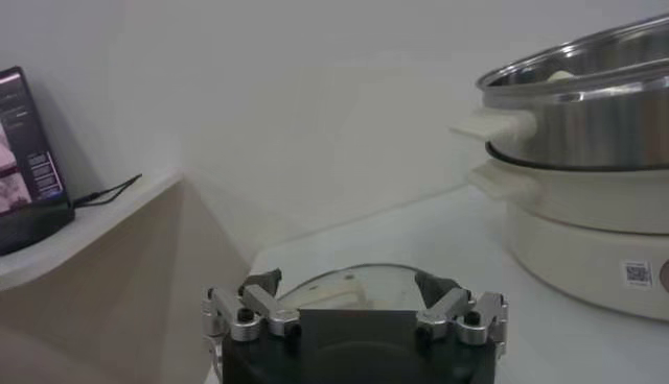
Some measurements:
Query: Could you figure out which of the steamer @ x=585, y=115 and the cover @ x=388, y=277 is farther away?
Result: The cover.
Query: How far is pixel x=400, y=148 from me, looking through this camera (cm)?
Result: 64.4 cm.
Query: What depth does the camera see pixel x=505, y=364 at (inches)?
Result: 12.2 in.
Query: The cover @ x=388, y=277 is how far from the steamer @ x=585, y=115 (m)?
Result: 0.309 m.
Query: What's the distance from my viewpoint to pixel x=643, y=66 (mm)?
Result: 216 mm.
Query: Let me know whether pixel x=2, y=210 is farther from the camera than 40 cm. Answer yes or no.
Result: Yes.
